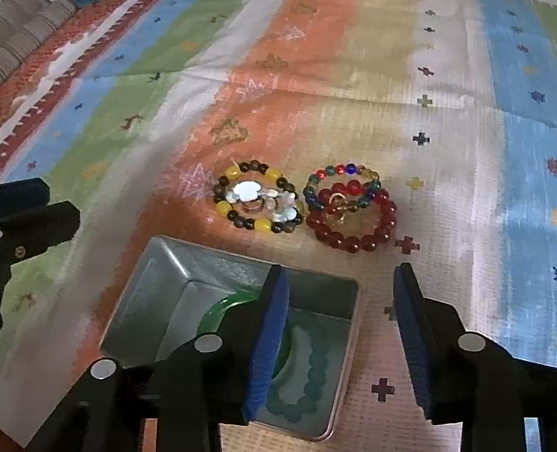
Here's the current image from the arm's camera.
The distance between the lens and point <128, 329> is 0.21 m.
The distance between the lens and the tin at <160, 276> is 0.24 m.
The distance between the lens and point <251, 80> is 0.40 m.
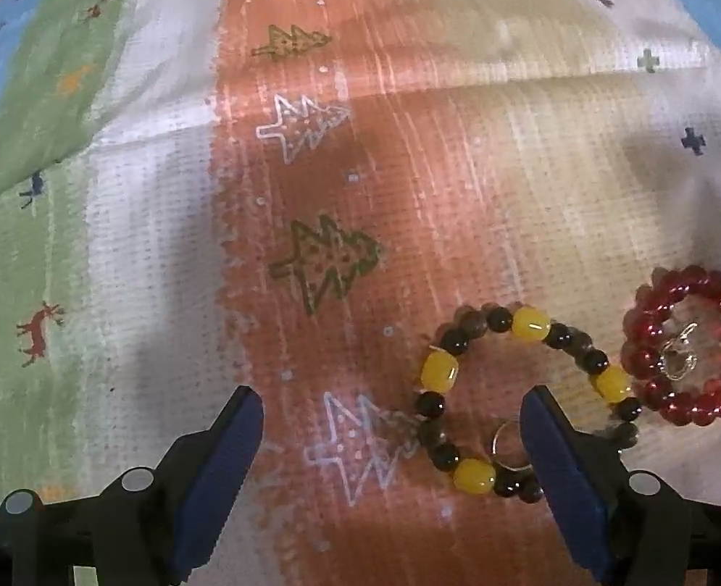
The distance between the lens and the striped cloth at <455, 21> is 0.20 m.
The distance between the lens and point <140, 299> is 0.16 m.
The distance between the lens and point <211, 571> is 0.13 m.
